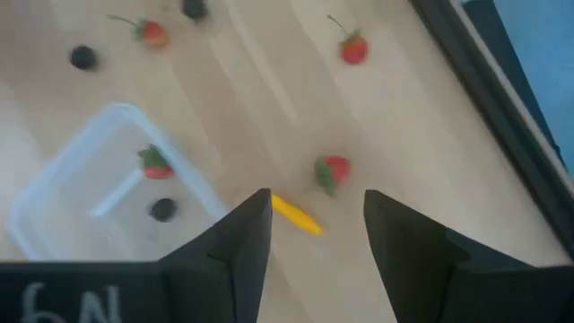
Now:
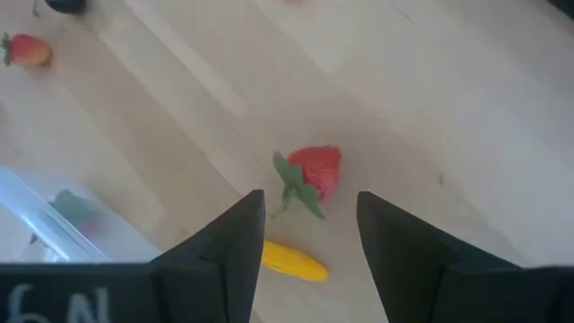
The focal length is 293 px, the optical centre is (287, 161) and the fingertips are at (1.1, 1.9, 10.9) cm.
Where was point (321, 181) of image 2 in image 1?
[339, 177]
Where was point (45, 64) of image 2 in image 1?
[161, 46]
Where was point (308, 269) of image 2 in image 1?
[315, 227]
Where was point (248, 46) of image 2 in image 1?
[311, 82]
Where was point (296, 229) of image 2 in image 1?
[312, 201]
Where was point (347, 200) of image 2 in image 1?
[350, 190]
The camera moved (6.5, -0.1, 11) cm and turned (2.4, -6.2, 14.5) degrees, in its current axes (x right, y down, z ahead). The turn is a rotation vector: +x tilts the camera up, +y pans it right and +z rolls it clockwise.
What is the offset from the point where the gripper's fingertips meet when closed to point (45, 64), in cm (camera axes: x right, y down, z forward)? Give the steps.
Same point in image 1: (161, 46)
Lens distortion: small
Without the rotation = (161, 46) rotated by (-2.4, 6.2, -14.5) degrees = (177, 94)
Disparity in x = 177 - 45 = 132 px
Pixels from centre = 177 - 287 = -110 px
Depth = (focal length × move right - pixels from centre × move ahead) / disparity = (293 × 6.5 - (-110) × 11) / 132 = (1904.5 - (-1210)) / 132 = 3114.5 / 132 = 23.6 cm
Right of the camera ≈ -19.7 cm
Down from the camera ≈ -8.0 cm
Offset = (right, down, depth) - fingertips = (-19.7, -8.0, 23.6) - (1.1, 1.9, 10.9) = (-20.8, -9.9, 12.7) cm
Would closing now pinch that exact spot? no
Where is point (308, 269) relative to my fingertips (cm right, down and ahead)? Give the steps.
Same point in image 1: (315, 227)
Lens distortion: small
Without the rotation = (315, 227) rotated by (-2.4, 6.2, -14.5) degrees = (365, 228)
Disparity in x = 365 - 308 = 57 px
Pixels from centre = 365 - 287 = 78 px
Depth = (focal length × move right - pixels from centre × move ahead) / disparity = (293 × 6.5 - 78 × 11) / 57 = (1904.5 - 858) / 57 = 1046.5 / 57 = 18.4 cm
Right of the camera = (x - centre x) × depth / focal length = (308 - 287) × 18.4 / 293 = 1.3 cm
Down from the camera = (y - centre y) × depth / focal length = (269 - 161) × 18.4 / 293 = 6.8 cm
Offset = (right, down, depth) - fingertips = (1.3, 6.8, 18.4) - (1.1, 1.9, 10.9) = (0.2, 4.9, 7.5) cm
Would closing now pinch that exact spot? no
